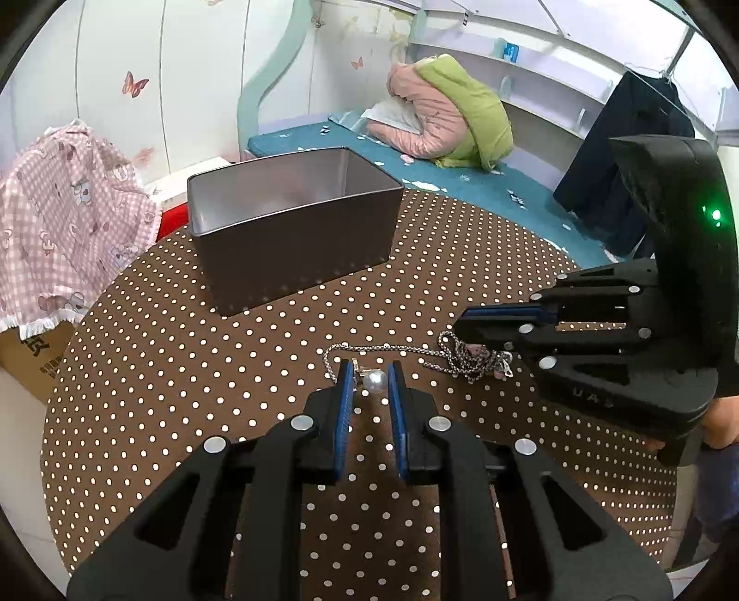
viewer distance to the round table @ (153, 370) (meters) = 0.140
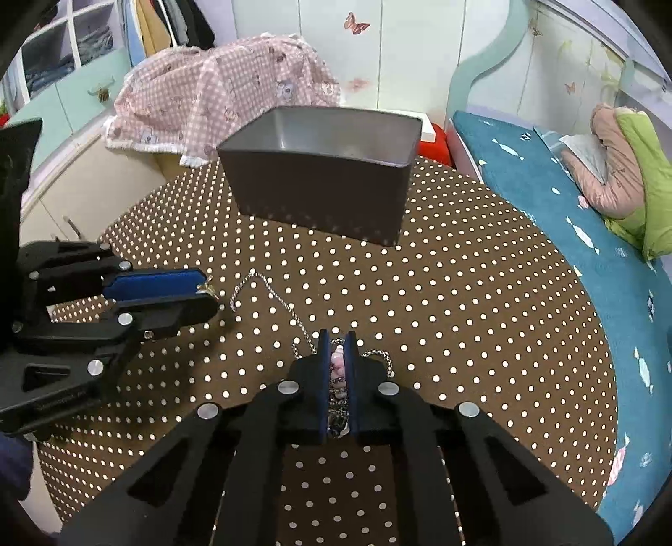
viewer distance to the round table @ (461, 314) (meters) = 0.153
